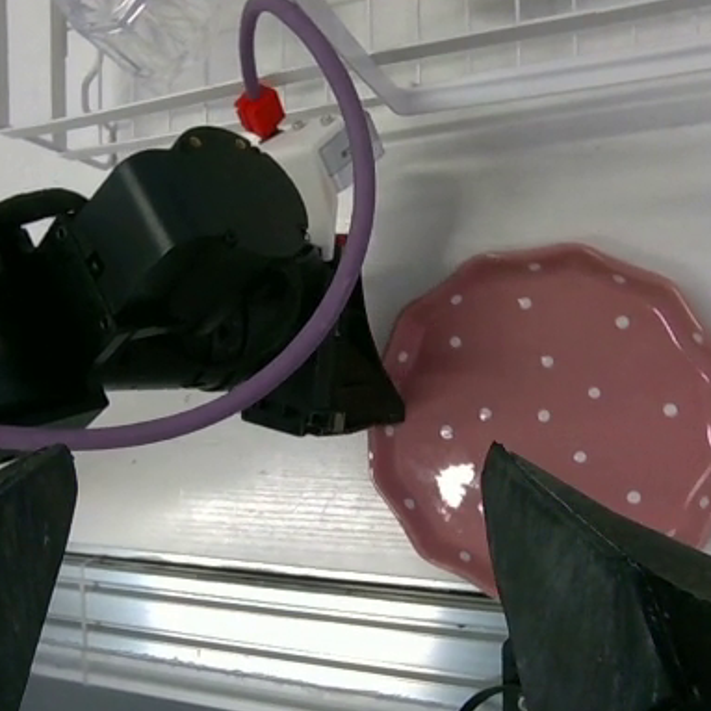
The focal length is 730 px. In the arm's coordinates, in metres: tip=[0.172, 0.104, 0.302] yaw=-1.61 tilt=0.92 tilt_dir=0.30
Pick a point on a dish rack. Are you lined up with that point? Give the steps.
Dish rack: at (646, 32)
Going straight down, the gripper lands at: (498, 396)
Error right in the image: about 0.074 m
Error up in the image: about 0.194 m
Image right, in the arm's axes = (cos(yaw), sin(yaw)) = (cos(-1.61), sin(-1.61)) = (-0.039, -0.999)
Image up, in the arm's axes = (-sin(yaw), cos(yaw)) = (0.999, -0.039)
Move = error right * image right + error up * image up = 0.074 * (-0.039, -0.999) + 0.194 * (0.999, -0.039) = (0.191, -0.081) m
Target = tip + move = (0.172, 0.104) + (0.191, -0.081) = (0.363, 0.023) m
Distance to move = sqrt(0.191^2 + (-0.081)^2) = 0.207 m
Lined up (within 0.02 m)? 0.207 >= 0.02, so no
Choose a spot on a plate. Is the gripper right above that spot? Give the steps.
Plate: at (568, 353)
Going straight down, the gripper lands at: (498, 396)
Error right in the image: about 0.037 m
Error up in the image: about 0.024 m
Image right, in the arm's axes = (cos(yaw), sin(yaw)) = (cos(-1.61), sin(-1.61)) = (-0.039, -0.999)
Image up, in the arm's axes = (-sin(yaw), cos(yaw)) = (0.999, -0.039)
Move = error right * image right + error up * image up = 0.037 * (-0.039, -0.999) + 0.024 * (0.999, -0.039) = (0.023, -0.038) m
Target = tip + move = (0.172, 0.104) + (0.023, -0.038) = (0.195, 0.066) m
Distance to move = sqrt(0.023^2 + (-0.038)^2) = 0.044 m
Lined up (within 0.02 m)? 0.044 >= 0.02, so no
